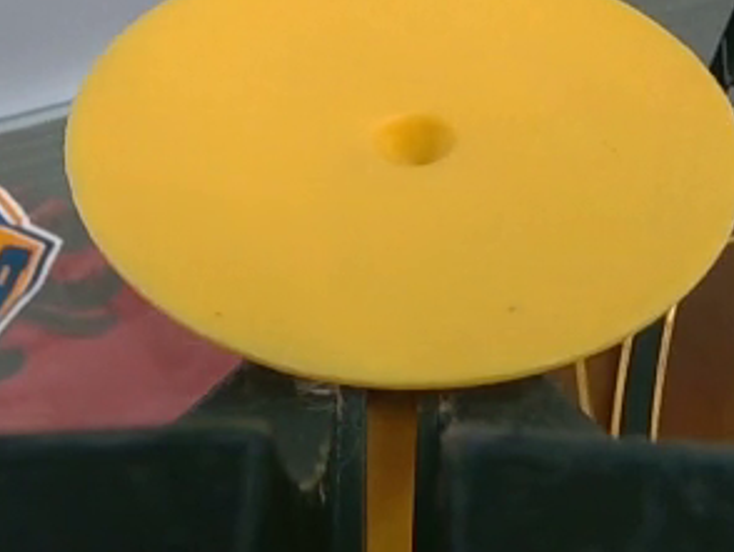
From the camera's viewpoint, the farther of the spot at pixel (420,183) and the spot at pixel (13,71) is the spot at pixel (13,71).
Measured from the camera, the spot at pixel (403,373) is 9.0 centimetres away.
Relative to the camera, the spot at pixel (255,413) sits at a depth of 8.7 centimetres.
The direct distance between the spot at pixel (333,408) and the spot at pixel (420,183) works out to 2.8 centimetres.
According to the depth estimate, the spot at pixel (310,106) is 11.2 centimetres from the camera.
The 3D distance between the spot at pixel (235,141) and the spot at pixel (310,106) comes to 1.0 centimetres.
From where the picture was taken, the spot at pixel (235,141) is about 10.8 centimetres away.
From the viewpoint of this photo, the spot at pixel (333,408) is 8.8 centimetres away.
